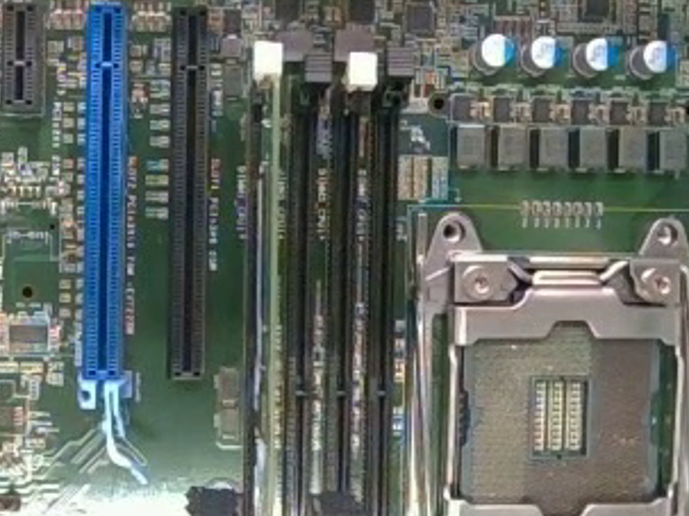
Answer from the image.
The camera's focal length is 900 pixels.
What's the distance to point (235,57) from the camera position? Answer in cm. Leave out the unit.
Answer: 22.3
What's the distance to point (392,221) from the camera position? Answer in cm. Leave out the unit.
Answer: 22.9
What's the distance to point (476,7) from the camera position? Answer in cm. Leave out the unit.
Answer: 23.4
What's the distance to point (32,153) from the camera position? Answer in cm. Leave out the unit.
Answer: 21.7
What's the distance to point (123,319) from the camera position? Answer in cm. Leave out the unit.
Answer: 22.2
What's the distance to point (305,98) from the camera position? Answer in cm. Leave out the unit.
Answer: 21.4
